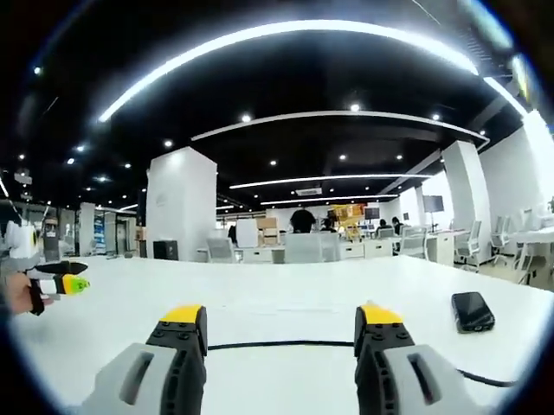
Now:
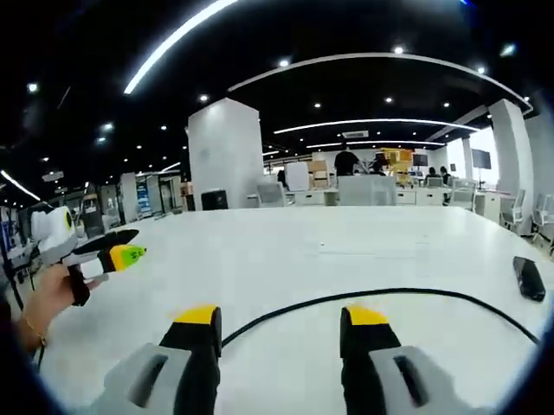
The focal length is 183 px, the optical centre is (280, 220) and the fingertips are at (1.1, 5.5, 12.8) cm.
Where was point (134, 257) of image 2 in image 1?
[80, 287]
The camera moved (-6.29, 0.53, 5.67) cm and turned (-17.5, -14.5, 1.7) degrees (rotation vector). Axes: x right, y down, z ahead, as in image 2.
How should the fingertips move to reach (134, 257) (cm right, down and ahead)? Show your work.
Match in image 1: (80, 287)
Lens distortion: too large to triangulate
Depth by eye ≈ 16.4 cm
Right of the camera ≈ -17.3 cm
Down from the camera ≈ 4.4 cm
From the fingertips = (right, down, depth) − fingertips = (-17.3, 4.4, 16.4) − (1.1, 5.5, 12.8) = (-18.4, -1.1, 3.6) cm
Would the fingertips close on that exact spot? no
